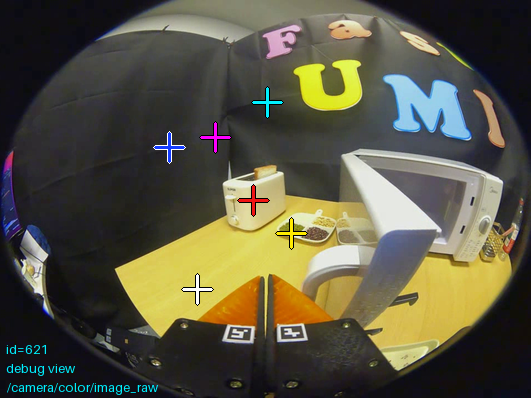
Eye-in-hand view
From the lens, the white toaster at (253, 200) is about 52.1 cm away.
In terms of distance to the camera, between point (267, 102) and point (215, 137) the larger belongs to point (215, 137).
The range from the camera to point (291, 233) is 50.8 cm.
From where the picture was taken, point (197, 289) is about 31.3 cm away.
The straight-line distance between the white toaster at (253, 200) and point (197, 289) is 31.4 cm.
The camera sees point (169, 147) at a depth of 73.8 cm.
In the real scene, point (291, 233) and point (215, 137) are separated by 72.8 cm, point to point.
